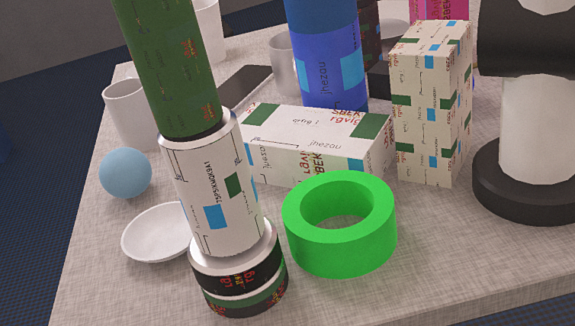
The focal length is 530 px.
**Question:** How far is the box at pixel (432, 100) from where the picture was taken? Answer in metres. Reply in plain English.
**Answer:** The distance between the lens and the box at pixel (432, 100) is 0.545 m.

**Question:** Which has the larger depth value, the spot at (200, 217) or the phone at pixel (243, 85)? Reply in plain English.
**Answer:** Of the spot at (200, 217) and the phone at pixel (243, 85), the one sitting further away is the phone at pixel (243, 85).

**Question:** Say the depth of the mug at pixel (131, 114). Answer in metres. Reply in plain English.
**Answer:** From the viewpoint of this photo, the mug at pixel (131, 114) is 0.760 m away.

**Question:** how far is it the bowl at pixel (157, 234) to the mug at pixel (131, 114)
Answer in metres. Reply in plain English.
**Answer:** The straight-line distance between the bowl at pixel (157, 234) and the mug at pixel (131, 114) is 0.217 m.

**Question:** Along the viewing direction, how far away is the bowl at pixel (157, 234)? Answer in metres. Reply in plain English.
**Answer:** The bowl at pixel (157, 234) is at a depth of 0.622 m.

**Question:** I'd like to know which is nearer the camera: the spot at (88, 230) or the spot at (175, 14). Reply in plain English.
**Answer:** Depth-wise, of the spot at (88, 230) and the spot at (175, 14), the nearer is the spot at (175, 14).

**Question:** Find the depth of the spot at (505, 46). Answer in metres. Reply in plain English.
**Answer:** From where the picture was taken, the spot at (505, 46) is about 0.452 m away.

